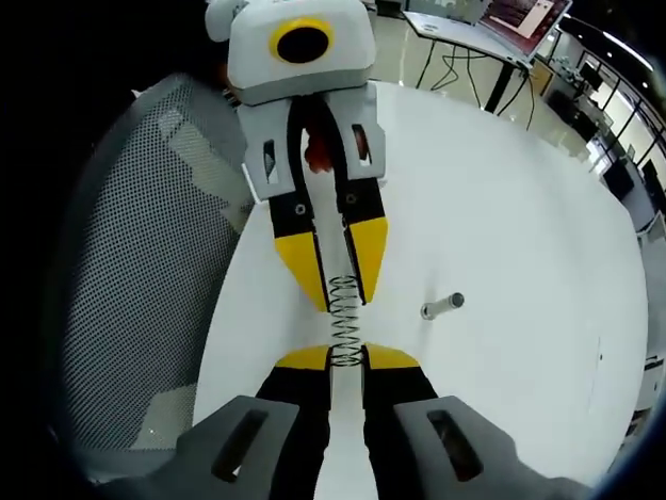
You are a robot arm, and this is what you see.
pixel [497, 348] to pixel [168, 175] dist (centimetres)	36
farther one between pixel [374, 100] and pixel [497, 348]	pixel [497, 348]
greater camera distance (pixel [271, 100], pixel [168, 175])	pixel [168, 175]
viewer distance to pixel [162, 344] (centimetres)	16
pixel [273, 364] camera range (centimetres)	18
